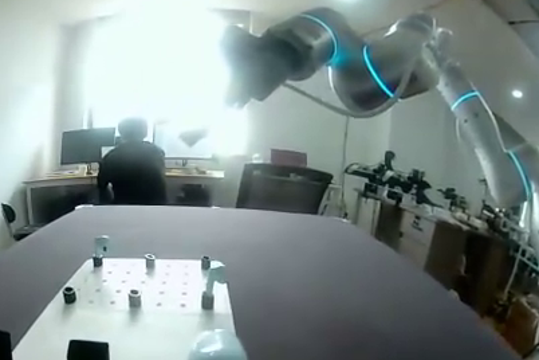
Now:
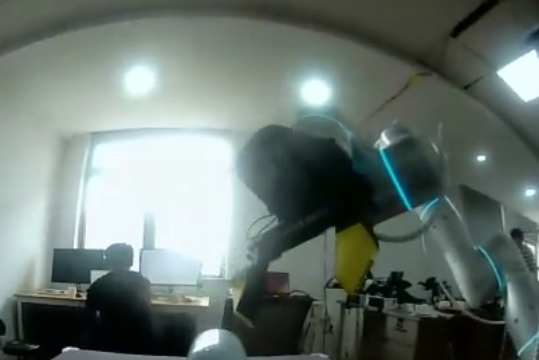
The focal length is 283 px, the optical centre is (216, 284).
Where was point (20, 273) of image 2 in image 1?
[28, 159]
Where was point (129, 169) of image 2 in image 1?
[141, 48]
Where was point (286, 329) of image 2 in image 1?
[304, 202]
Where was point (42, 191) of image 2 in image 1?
[47, 78]
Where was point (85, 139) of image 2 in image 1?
[91, 23]
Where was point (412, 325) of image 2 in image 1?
[428, 225]
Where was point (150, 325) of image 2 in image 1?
[164, 194]
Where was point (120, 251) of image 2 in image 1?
[132, 124]
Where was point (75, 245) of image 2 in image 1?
[85, 125]
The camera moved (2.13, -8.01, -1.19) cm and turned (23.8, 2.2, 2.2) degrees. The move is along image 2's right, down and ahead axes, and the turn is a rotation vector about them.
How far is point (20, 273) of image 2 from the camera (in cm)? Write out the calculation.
Same point in image 1: (28, 159)
Lens distortion: too large to triangulate
Estimated depth ≈ 213.1 cm
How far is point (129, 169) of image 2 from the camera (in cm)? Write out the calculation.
Same point in image 1: (141, 48)
Lens distortion: too large to triangulate
Estimated depth ≈ 270.5 cm
